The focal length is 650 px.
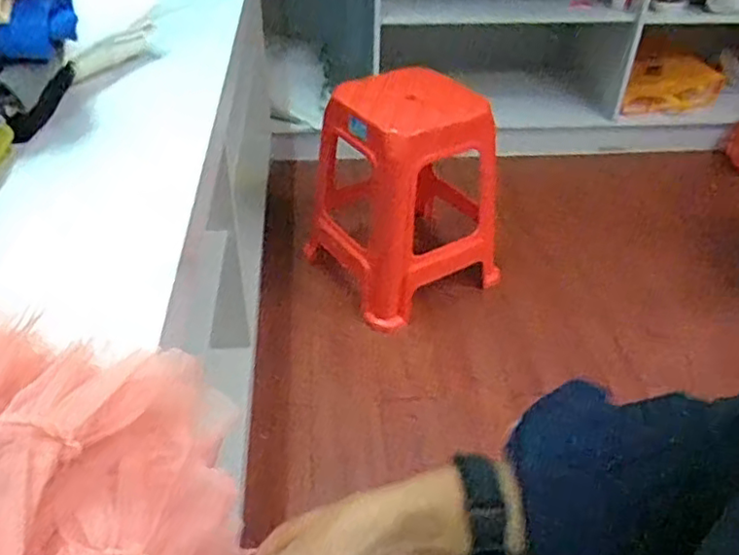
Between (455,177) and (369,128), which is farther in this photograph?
(455,177)

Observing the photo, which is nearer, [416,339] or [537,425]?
[537,425]

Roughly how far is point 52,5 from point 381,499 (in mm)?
681

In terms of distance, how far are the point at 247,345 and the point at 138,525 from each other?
96.5cm

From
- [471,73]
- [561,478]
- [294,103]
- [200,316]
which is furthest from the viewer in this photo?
[471,73]

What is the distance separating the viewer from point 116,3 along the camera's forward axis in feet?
3.137

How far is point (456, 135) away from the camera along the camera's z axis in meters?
1.517

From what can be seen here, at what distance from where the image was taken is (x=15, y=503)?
13.62 inches

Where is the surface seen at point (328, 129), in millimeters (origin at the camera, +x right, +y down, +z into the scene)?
(-104, -372, 1639)

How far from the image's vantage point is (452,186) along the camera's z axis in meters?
1.757

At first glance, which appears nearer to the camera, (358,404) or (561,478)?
(561,478)

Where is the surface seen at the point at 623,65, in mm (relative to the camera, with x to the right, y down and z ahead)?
(947, -788, 2415)

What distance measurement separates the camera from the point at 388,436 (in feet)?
4.676

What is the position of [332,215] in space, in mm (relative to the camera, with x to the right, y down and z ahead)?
(-97, -161, 1684)

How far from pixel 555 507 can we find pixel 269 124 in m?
1.848

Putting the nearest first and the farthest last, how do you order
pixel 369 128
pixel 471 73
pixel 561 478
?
1. pixel 561 478
2. pixel 369 128
3. pixel 471 73

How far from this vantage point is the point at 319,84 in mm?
2344

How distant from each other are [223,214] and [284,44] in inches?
44.57

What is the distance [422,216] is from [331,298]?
0.397 m

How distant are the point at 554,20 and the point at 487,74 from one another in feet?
1.175

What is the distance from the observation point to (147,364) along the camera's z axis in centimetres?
44.7

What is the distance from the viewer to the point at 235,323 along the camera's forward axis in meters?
1.315

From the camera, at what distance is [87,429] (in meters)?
0.378
